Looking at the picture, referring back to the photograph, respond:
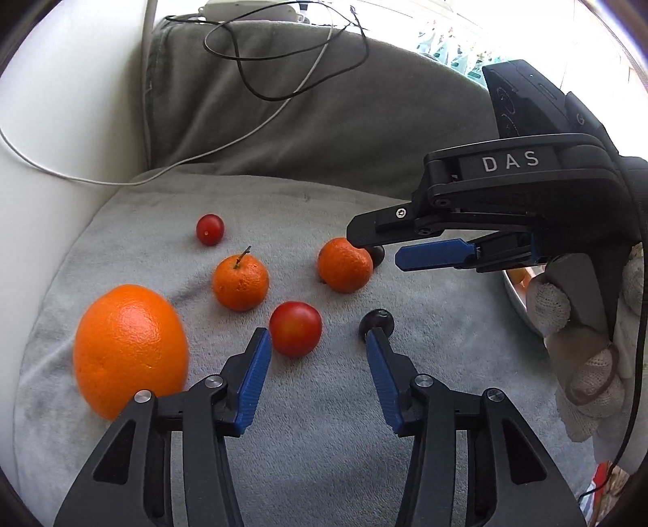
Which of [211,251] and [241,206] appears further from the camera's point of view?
[241,206]

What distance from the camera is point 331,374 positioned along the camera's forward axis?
14.2 cm

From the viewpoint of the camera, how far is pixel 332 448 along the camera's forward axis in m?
0.11

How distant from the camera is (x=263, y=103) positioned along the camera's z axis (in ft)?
0.79

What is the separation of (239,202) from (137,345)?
0.591ft

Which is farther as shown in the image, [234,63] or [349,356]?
[234,63]

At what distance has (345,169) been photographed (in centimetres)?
30.4

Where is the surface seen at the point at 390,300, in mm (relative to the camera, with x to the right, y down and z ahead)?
(56, 24, 190)

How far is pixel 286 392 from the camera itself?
0.421 ft

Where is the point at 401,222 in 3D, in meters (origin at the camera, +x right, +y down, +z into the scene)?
(0.041, -0.023, 0.116)

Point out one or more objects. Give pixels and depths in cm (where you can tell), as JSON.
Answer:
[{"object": "white wall", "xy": [60, 161]}, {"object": "small red tomato", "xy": [209, 230], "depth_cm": 18.2}, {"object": "grey blanket", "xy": [520, 365], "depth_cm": 16.0}]

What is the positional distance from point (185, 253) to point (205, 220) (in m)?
0.03

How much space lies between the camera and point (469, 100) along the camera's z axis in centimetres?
22.8

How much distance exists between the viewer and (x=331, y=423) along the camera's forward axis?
11.9 cm

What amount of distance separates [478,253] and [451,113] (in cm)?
22.9

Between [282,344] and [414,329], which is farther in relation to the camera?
[414,329]

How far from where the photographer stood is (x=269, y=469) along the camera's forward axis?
0.09m

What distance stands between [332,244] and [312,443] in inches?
5.12
